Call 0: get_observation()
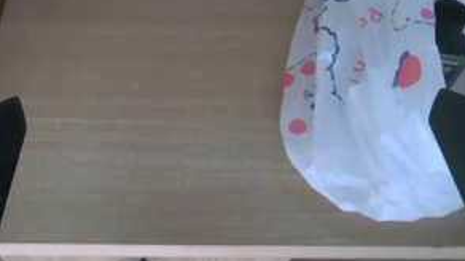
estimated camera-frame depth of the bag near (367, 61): 453 millimeters
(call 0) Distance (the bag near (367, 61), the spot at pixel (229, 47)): 180 millimeters
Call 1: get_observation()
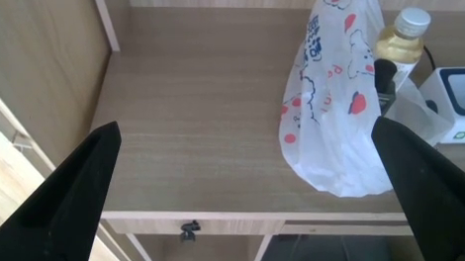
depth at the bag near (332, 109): 446 millimeters
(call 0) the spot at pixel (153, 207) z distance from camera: 468 millimeters
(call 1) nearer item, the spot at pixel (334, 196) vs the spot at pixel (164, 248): the spot at pixel (334, 196)
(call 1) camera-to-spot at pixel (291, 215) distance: 463 millimeters
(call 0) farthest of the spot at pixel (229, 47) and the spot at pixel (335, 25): the spot at pixel (229, 47)
